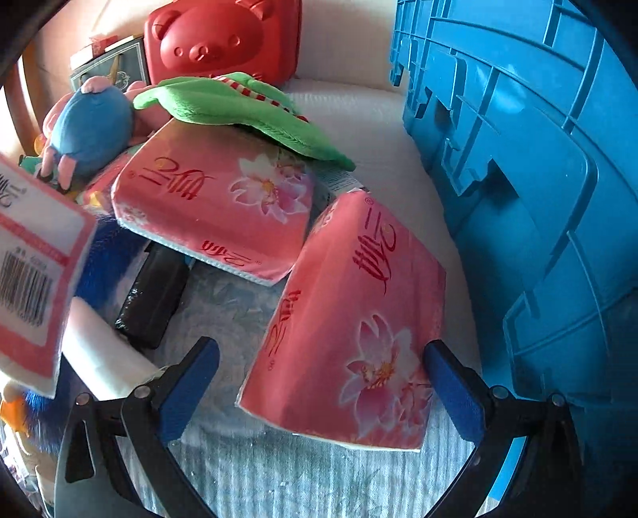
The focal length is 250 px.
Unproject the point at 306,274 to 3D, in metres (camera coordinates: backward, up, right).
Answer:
(-0.097, -0.002, -0.005)

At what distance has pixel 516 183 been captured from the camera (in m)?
0.073

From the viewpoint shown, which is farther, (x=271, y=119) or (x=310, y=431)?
(x=271, y=119)

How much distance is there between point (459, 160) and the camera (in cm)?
12.5

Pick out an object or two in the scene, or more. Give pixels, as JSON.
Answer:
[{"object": "blue plastic crate", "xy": [538, 199]}]

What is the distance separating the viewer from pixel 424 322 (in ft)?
0.376

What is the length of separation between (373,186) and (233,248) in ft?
0.574

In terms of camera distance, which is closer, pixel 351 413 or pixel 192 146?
pixel 351 413

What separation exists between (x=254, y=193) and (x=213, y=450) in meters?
0.161

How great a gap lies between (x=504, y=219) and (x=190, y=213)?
0.629 ft

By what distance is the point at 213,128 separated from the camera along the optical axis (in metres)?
0.131

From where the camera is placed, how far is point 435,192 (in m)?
0.252

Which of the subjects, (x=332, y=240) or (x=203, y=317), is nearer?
(x=332, y=240)

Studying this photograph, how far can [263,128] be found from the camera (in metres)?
0.128

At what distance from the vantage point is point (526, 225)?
10.3cm

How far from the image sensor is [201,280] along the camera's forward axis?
17.0cm

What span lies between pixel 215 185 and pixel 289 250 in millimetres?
56

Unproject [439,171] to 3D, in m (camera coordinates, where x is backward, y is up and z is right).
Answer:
(-0.230, 0.108, 0.132)
